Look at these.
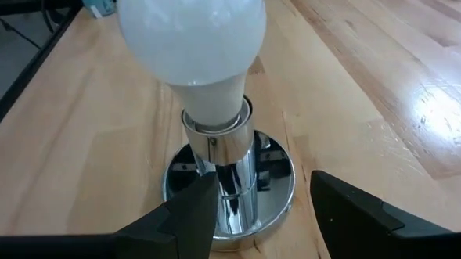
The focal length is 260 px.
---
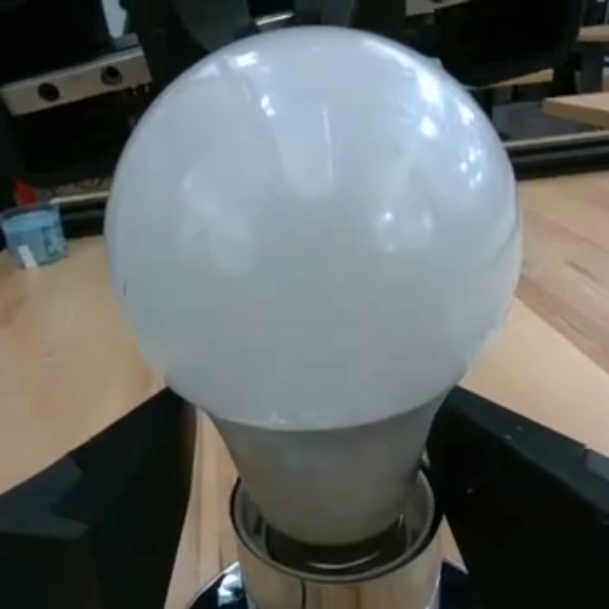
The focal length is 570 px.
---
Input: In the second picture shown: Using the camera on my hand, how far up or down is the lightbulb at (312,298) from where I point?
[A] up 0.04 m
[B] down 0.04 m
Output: A
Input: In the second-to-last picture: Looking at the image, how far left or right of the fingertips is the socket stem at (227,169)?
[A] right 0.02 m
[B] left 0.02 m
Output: B
